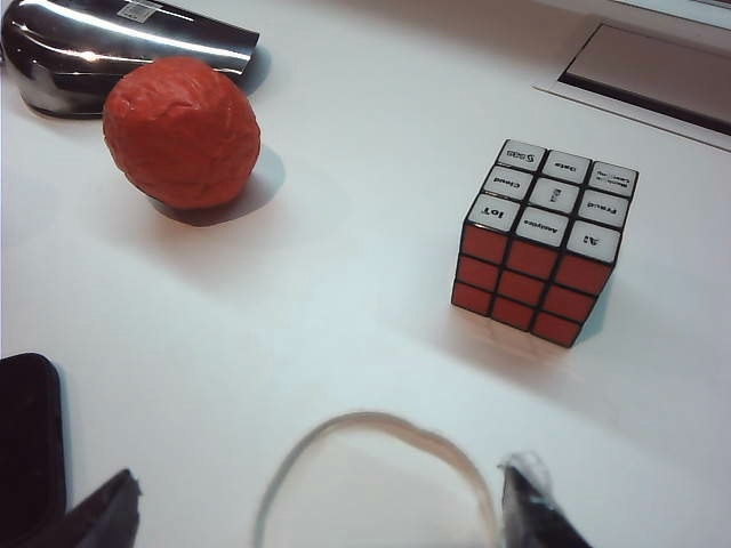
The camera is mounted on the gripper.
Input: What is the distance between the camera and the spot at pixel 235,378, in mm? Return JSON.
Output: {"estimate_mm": 226}
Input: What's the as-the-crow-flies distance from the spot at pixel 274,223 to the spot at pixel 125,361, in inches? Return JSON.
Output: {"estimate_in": 4.0}
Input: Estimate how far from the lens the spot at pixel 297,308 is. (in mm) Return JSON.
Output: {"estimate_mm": 248}
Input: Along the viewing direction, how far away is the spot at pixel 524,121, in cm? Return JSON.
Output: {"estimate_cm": 33.3}
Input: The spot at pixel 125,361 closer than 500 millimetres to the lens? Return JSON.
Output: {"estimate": true}
